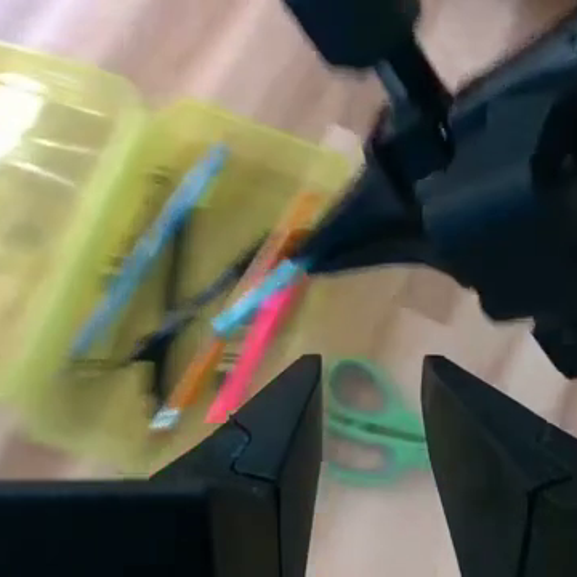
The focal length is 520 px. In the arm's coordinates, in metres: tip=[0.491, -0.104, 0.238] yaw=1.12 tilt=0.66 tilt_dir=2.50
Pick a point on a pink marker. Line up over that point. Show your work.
Pink marker: pixel (258, 338)
Spot straight below the gripper: (297, 430)
Offset right in the image ~ -0.026 m
Offset up in the image ~ 0.055 m
Image right, in the arm's axes = (cos(yaw), sin(yaw)) = (cos(1.12), sin(1.12)) = (0.436, 0.900)
Image up, in the arm's axes = (-sin(yaw), cos(yaw)) = (-0.900, 0.436)
Move = offset right * image right + offset up * image up = -0.026 * (0.436, 0.900) + 0.055 * (-0.900, 0.436) = (-0.061, 0.001) m
Target = tip + move = (0.491, -0.104) + (-0.061, 0.001) = (0.430, -0.103) m
Length of the move = sqrt((-0.061)**2 + 0.001**2) = 0.061 m
Lined up to begin with (within 0.02 m)? 0.061 >= 0.02, so no
